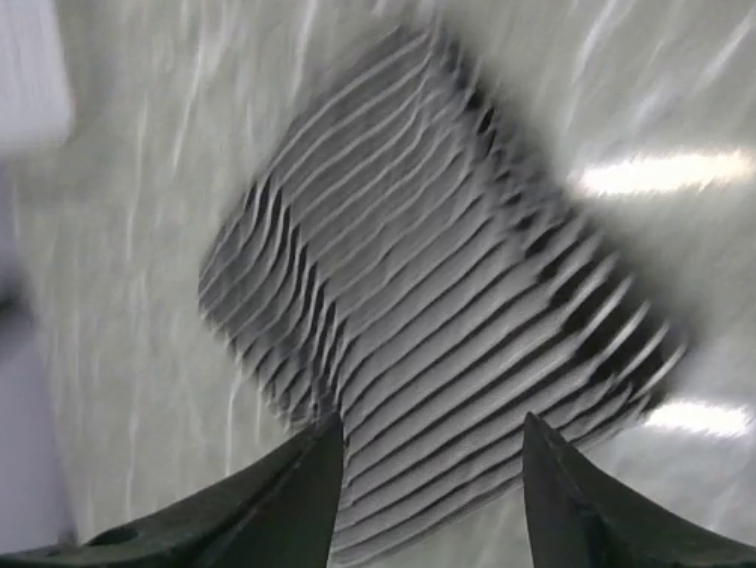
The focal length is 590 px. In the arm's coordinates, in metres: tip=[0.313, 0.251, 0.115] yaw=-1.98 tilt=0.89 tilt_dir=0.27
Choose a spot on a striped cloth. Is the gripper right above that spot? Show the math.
Striped cloth: at (404, 279)
Going straight down, the gripper lands at: (605, 359)
Error right in the picture ≈ -0.101 m
Error up in the picture ≈ 0.025 m
Picture right, in the arm's axes = (cos(yaw), sin(yaw)) = (cos(-1.98), sin(-1.98)) = (-0.398, -0.917)
Picture up, in the arm's axes = (-sin(yaw), cos(yaw)) = (0.917, -0.398)
Move = error right × picture right + error up × picture up = -0.101 × (-0.398, -0.917) + 0.025 × (0.917, -0.398) = (0.063, 0.083) m
Target = tip + move = (0.313, 0.251) + (0.063, 0.083) = (0.376, 0.334) m
Length of the move = √(0.063² + 0.083²) = 0.104 m
Lined up (within 0.02 m)? 0.104 ≥ 0.02, so no
